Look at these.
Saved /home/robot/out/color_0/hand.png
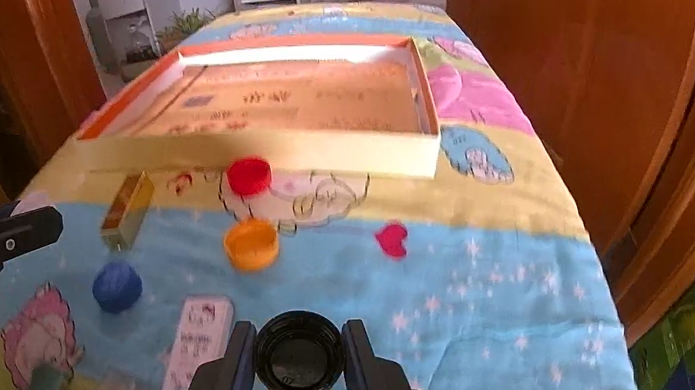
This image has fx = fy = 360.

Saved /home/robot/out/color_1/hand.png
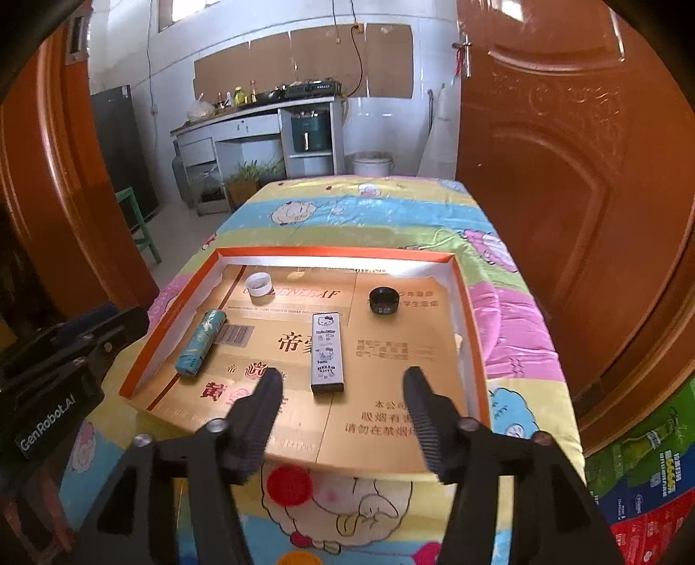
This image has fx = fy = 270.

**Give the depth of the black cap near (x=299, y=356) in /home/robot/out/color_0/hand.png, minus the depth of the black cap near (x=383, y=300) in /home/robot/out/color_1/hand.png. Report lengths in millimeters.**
-147 millimetres.

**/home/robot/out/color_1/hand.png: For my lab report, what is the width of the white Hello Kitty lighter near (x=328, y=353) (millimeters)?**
25 millimetres.

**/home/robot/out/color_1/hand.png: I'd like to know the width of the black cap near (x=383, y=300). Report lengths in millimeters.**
30 millimetres.

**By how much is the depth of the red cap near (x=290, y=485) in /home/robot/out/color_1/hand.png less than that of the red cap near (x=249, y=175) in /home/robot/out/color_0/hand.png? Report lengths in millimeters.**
98 millimetres.

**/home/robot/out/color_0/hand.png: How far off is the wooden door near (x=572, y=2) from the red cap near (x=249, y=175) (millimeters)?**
672 millimetres.

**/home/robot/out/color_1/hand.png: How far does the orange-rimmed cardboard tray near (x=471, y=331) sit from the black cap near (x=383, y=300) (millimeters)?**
91 millimetres.

